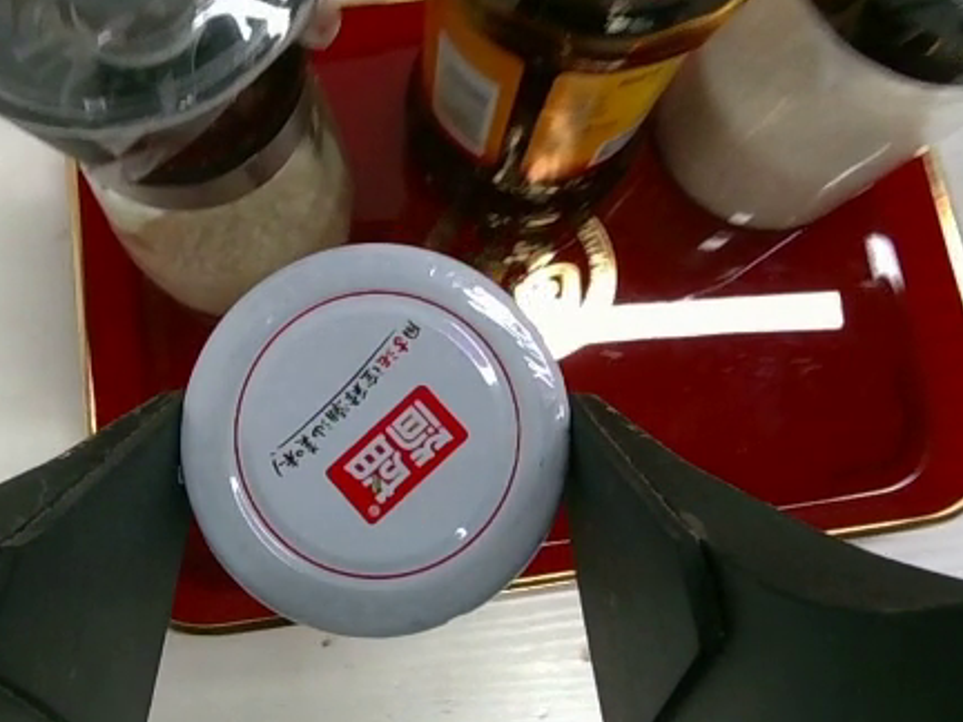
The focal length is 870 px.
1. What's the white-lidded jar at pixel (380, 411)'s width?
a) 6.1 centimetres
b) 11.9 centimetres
a
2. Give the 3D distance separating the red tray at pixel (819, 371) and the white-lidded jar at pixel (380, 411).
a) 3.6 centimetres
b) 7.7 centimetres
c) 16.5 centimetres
c
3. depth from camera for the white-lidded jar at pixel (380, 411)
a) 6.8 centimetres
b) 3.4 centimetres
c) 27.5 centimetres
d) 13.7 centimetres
d
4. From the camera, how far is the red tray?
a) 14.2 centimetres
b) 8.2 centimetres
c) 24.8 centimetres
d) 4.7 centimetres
c
